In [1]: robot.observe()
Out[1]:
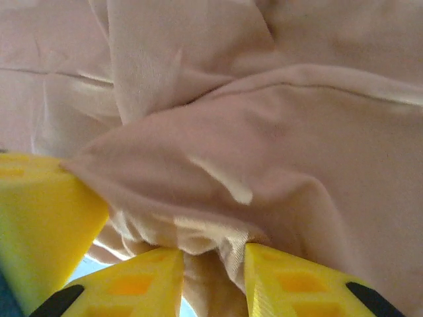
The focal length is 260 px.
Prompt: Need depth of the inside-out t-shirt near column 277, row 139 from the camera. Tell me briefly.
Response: It's 3.3 inches away.

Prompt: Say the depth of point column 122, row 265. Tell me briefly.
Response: Close to 2.9 inches.

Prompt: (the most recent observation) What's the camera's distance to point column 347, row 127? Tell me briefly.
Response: I'd say 3.2 inches.

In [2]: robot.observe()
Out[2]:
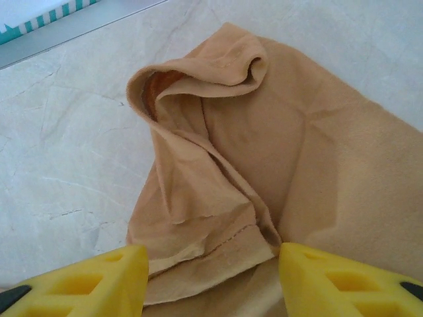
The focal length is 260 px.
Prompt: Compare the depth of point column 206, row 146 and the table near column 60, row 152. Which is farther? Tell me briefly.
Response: Farther: the table near column 60, row 152

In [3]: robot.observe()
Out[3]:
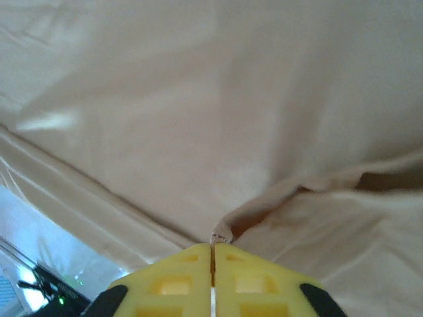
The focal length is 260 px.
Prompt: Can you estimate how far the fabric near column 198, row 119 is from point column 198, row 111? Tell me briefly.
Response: They're about 0.2 inches apart.

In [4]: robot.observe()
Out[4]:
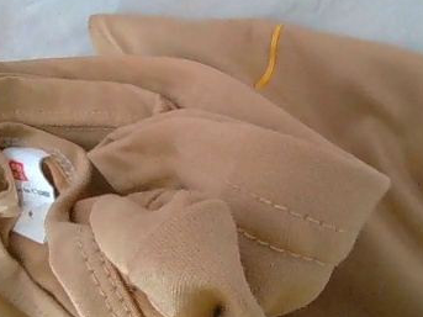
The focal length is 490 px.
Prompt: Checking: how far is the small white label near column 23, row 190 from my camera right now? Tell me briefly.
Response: Approximately 6.5 inches.

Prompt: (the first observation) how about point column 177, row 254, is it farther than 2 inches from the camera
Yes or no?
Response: Yes.

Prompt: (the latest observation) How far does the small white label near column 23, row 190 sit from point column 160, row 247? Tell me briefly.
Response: About 3.9 inches, straight-line.

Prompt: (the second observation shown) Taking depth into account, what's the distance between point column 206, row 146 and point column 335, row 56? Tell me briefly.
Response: The distance is about 2.6 inches.

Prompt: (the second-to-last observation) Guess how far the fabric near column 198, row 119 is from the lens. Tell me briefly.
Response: Maybe 6.0 inches.

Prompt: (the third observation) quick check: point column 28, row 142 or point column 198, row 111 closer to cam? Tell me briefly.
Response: Point column 198, row 111 is closest.

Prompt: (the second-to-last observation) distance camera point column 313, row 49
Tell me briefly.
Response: The camera is 4.3 inches from point column 313, row 49.

